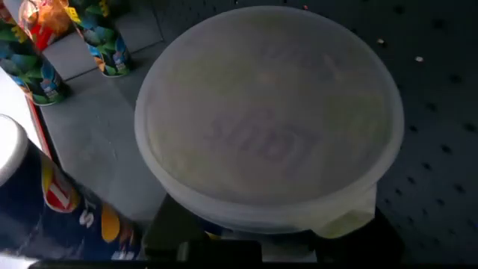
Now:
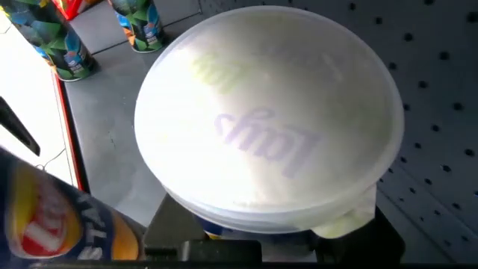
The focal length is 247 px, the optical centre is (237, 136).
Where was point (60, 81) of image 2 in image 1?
[35, 105]
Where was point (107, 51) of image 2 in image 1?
[78, 77]
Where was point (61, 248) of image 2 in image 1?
[71, 208]
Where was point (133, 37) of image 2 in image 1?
[103, 64]
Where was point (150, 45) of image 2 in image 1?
[119, 71]
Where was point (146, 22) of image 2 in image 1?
[114, 51]
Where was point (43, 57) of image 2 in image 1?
[20, 85]
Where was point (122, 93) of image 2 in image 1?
[96, 112]
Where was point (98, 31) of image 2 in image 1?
[69, 60]
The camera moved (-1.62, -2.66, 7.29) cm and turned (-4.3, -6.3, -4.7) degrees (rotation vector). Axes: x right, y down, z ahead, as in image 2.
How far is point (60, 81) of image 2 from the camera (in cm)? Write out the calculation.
In image 1: (35, 105)
Lens distortion: small
With the camera's turn undone = (35, 105) rotated by (4.3, 6.3, 4.7) degrees = (78, 75)
Parallax in x = 78 - 60 = 18 px
Pixels from centre = 78 - 237 = -159 px
Depth = (focal length × move right - pixels from centre × move ahead) / parallax = (247 × (-1.62) - (-159) × 7.29) / 18 = (-400.14 - (-1159.11)) / 18 = 758.97 / 18 = 42.2 cm
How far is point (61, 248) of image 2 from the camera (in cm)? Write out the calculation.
In image 1: (71, 208)
Lens distortion: small
With the camera's turn undone = (71, 208) rotated by (4.3, 6.3, 4.7) degrees = (106, 173)
Parallax in y = 173 - 248 = -75 px
Pixels from centre = 173 - 136 = 37 px
Depth = (focal length × move down - pixels from centre × move ahead) / parallax = (247 × (-2.66) - 37 × 7.29) / (-75) = (-657.02 - 269.73) / (-75) = -926.75 / (-75) = 12.4 cm
